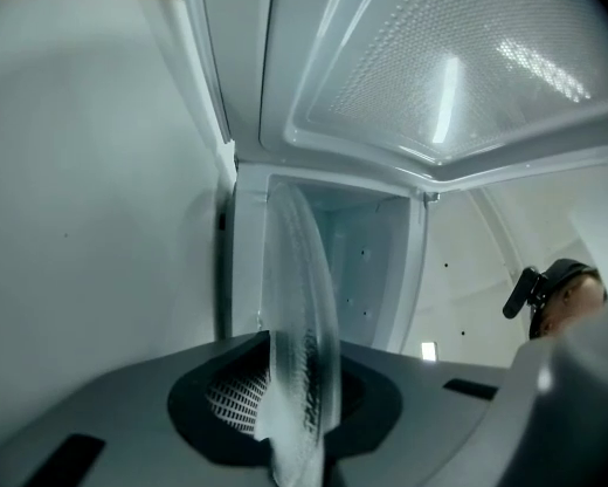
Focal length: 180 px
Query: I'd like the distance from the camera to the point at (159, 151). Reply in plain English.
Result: It's roughly 54 mm from the lens.
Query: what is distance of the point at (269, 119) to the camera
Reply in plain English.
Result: Somewhere near 85 mm.
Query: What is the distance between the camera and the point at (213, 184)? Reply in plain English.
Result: Looks like 132 mm.
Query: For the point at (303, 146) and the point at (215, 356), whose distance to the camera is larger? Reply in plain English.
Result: Looks like the point at (303, 146).
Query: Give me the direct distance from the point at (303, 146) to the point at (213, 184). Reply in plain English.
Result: They're about 80 mm apart.
